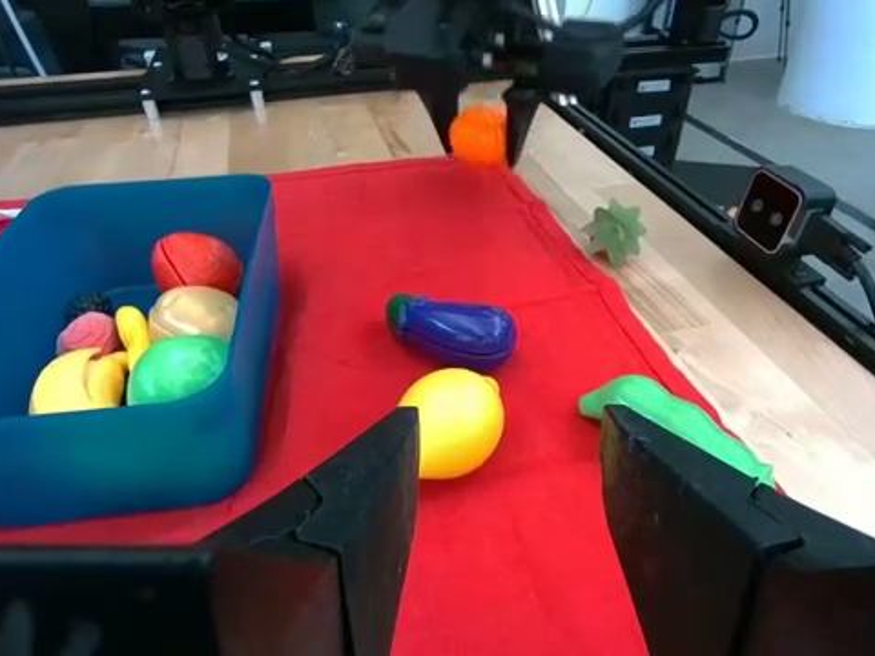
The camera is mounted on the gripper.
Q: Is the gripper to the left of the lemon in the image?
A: no
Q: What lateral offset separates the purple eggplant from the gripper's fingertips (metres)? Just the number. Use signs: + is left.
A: +0.013
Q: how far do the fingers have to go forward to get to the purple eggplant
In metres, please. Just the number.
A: 0.178
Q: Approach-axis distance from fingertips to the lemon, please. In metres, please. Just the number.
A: 0.109
